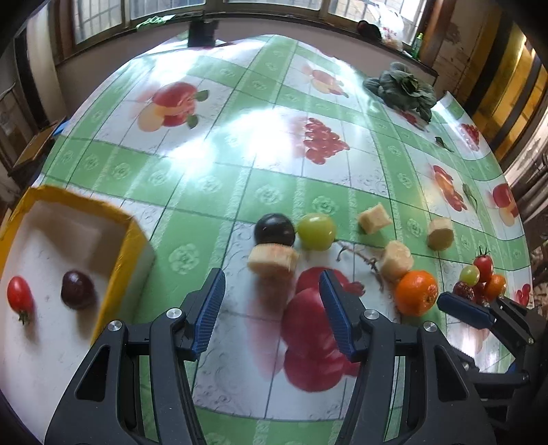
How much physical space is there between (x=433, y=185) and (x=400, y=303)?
0.648 ft

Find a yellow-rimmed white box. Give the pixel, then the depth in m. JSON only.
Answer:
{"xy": [125, 246], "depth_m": 0.096}

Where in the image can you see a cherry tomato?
(20, 299)

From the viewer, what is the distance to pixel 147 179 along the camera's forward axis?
0.562 ft

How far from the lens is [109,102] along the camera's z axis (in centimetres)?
18.5

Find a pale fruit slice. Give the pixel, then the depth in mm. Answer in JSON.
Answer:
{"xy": [273, 259], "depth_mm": 121}

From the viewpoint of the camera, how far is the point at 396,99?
32.8 cm

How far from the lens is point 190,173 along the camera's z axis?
18.0 centimetres

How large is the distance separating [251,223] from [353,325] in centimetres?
10.8

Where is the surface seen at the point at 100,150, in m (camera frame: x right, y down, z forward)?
(-0.193, -0.083, 0.169)

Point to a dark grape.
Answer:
(77,289)

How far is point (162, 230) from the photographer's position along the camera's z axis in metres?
0.148

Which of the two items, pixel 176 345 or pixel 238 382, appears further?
pixel 238 382

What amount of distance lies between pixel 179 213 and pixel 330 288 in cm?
12.5

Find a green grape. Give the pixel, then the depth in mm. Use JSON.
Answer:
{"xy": [316, 230], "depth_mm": 140}

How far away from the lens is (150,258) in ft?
0.422

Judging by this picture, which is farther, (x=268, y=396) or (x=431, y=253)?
(x=431, y=253)

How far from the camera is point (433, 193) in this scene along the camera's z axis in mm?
214

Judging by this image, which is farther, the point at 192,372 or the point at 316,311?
the point at 316,311

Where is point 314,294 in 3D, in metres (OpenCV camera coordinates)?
(0.030, 0.048, 0.136)

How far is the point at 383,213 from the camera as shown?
6.00 inches

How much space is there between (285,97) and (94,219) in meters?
0.282

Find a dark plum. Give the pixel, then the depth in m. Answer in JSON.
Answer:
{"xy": [275, 229], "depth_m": 0.137}
